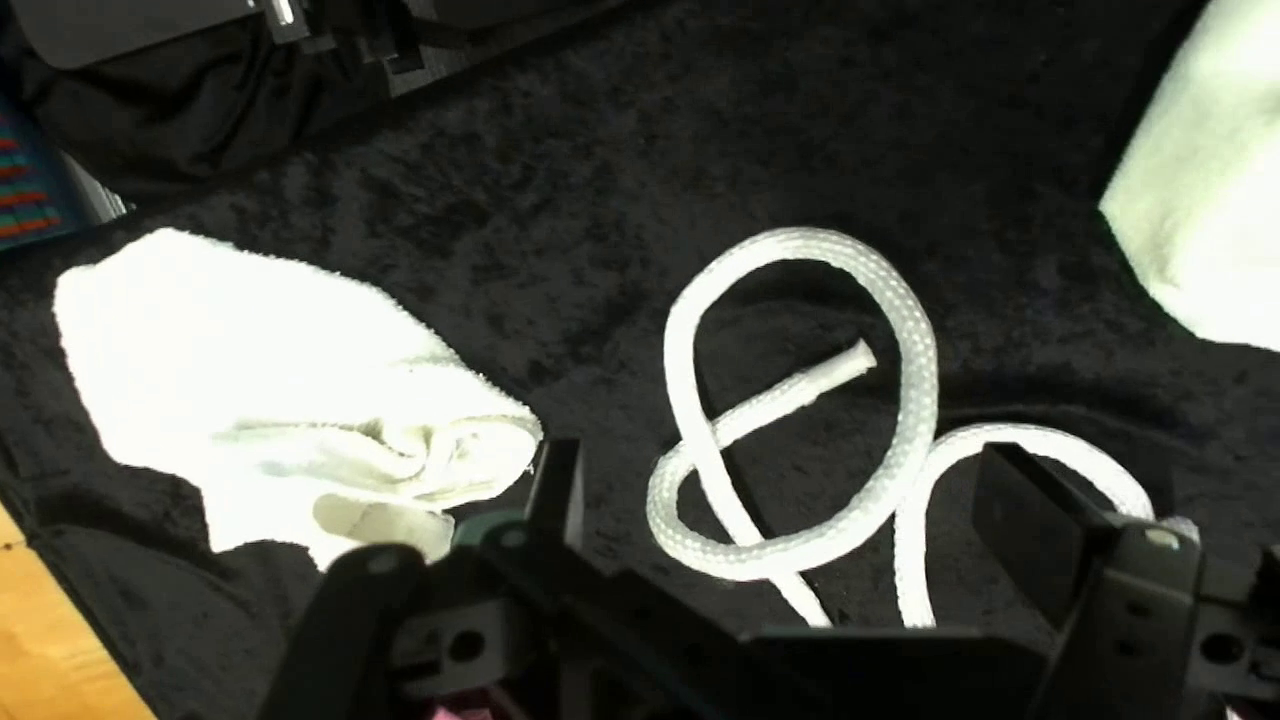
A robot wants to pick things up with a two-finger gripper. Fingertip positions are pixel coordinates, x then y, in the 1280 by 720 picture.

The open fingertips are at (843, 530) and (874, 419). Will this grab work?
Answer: No

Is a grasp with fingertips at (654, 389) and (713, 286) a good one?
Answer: No

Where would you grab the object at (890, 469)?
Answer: [[777, 470], [913, 506]]

